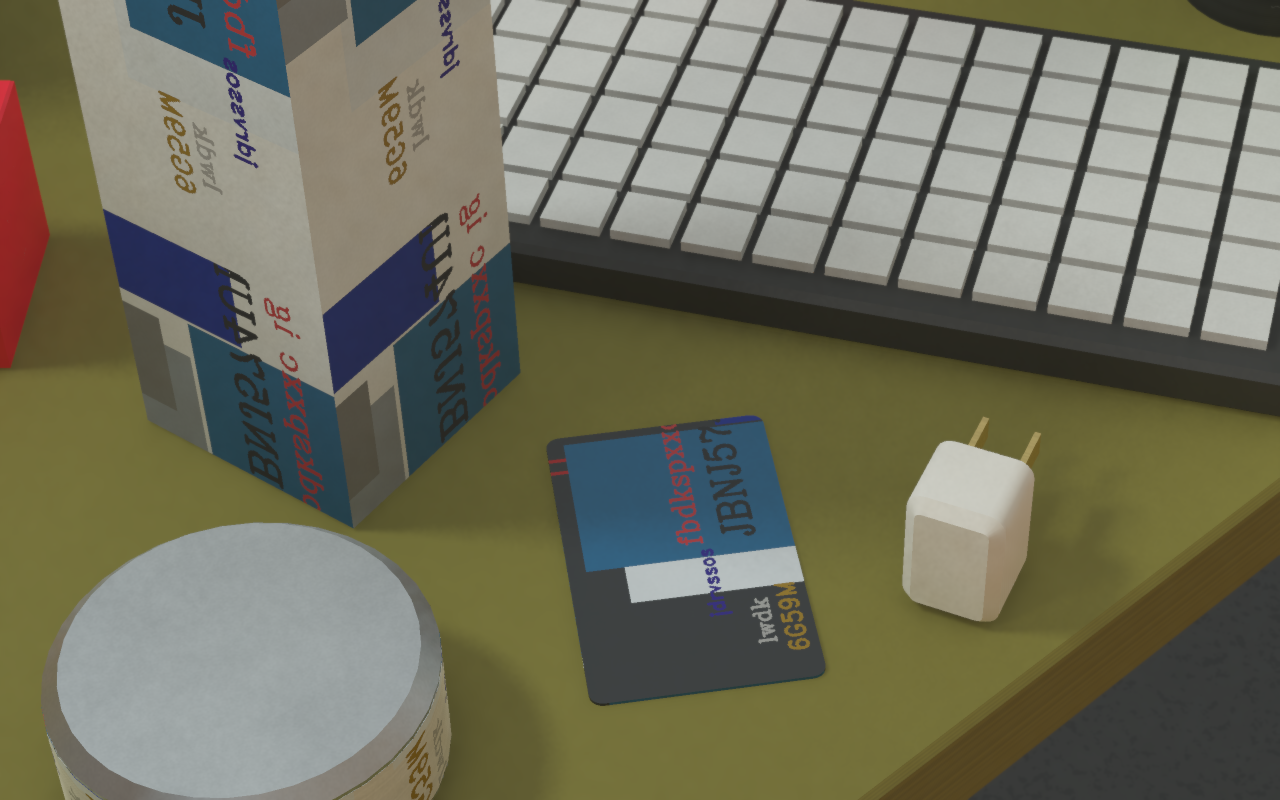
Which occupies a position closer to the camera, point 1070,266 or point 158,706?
point 158,706

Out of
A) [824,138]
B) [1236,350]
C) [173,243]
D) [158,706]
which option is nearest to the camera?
[158,706]

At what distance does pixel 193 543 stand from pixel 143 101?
98 millimetres

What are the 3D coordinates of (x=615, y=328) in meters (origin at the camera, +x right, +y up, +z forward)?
(-0.006, 0.018, 0.700)

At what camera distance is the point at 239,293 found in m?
0.618

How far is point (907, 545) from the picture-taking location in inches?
24.25

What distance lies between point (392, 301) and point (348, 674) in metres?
0.096

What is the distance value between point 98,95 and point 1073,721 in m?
1.266

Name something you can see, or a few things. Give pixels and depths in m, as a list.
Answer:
- card [681,561]: 0.639 m
- charger [969,527]: 0.601 m

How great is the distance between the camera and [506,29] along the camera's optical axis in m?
0.767

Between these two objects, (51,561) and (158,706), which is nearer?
(158,706)

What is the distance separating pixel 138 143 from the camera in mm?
606

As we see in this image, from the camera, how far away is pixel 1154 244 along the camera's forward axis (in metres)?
0.692

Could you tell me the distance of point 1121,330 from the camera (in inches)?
26.50

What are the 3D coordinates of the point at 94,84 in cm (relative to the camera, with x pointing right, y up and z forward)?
(-12.1, 7.0, 60.3)

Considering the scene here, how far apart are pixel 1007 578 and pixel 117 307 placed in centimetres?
24.8

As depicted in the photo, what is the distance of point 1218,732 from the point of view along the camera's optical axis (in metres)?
1.763

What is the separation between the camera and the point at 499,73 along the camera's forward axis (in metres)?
0.753
